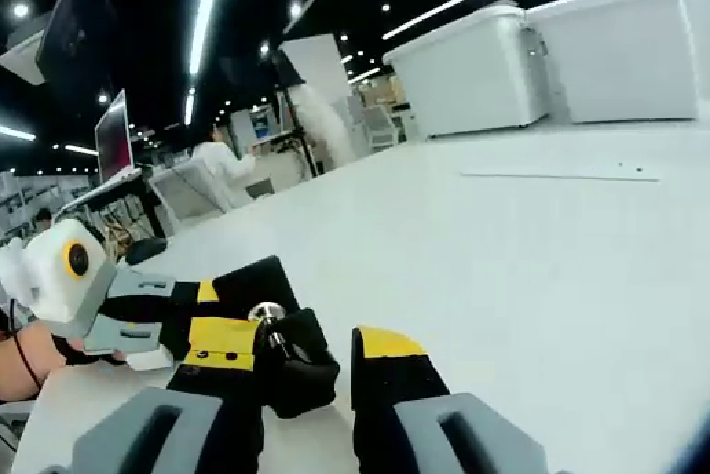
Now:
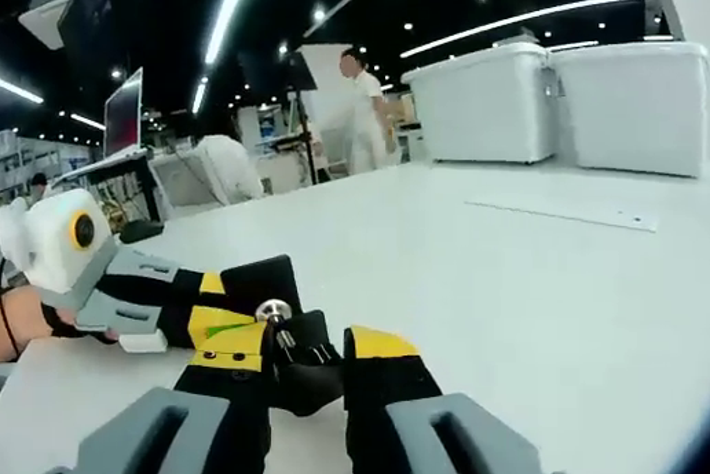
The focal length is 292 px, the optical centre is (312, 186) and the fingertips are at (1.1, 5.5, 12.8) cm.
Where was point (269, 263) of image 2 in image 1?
[258, 266]
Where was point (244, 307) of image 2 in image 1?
[237, 313]
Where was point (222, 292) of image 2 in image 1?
[216, 300]
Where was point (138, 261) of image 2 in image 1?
[136, 280]
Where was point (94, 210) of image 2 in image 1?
[85, 238]
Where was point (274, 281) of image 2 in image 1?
[265, 283]
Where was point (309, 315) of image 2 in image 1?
[300, 314]
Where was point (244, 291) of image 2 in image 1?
[236, 296]
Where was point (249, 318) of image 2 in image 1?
[243, 323]
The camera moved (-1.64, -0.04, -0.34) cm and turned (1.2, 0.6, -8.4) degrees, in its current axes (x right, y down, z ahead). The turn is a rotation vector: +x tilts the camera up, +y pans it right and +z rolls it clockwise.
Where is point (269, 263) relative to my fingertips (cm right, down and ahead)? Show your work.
Match in image 1: (258, 266)
Lens distortion: small
With the camera's turn undone = (258, 266) rotated by (-1.2, -0.6, 8.4) degrees = (243, 264)
Parallax in x = 243 - 269 = -26 px
Pixels from centre = 243 - 312 = -69 px
Depth = (focal length · move right - pixels from centre · move ahead) / parallax = (292 · (-1.64) - (-69) · (-0.34)) / (-26) = (-478.88 - 23.46) / (-26) = -502.34 / (-26) = 19.3 cm
Right of the camera ≈ -3.0 cm
Down from the camera ≈ 5.3 cm
From the fingertips = (right, down, depth) - fingertips = (-3.0, 5.3, 19.3) - (1.1, 5.5, 12.8) = (-4.1, -0.2, 6.5) cm
Between the fingers? no
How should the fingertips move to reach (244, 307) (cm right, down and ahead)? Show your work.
Match in image 1: (237, 313)
Lens distortion: too large to triangulate
Depth by eye ≈ 17.9 cm
Right of the camera ≈ -4.6 cm
Down from the camera ≈ 8.1 cm
From the fingertips = (right, down, depth) - fingertips = (-4.6, 8.1, 17.9) - (1.1, 5.5, 12.8) = (-5.7, 2.6, 5.1) cm
Between the fingers? no
